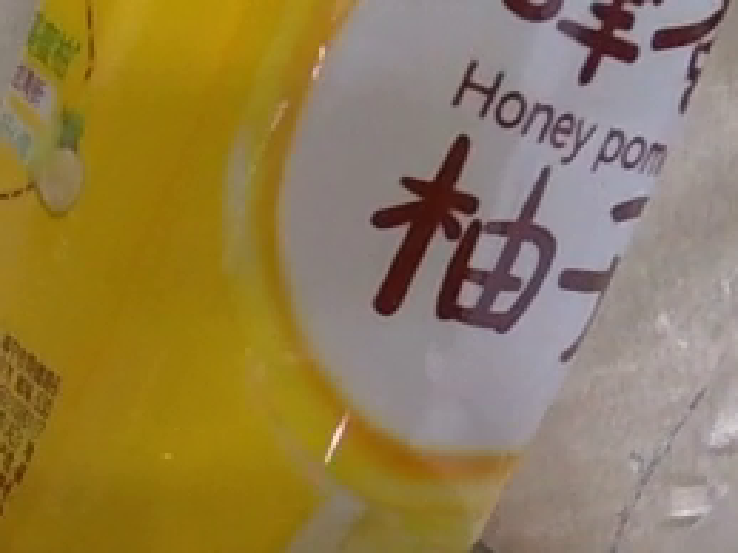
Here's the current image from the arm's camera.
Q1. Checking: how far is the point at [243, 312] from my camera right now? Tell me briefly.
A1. Around 0.093 metres.

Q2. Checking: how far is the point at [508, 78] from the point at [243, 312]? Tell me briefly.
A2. Roughly 0.026 metres in a straight line.

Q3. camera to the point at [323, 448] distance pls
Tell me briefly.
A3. Close to 0.096 metres.

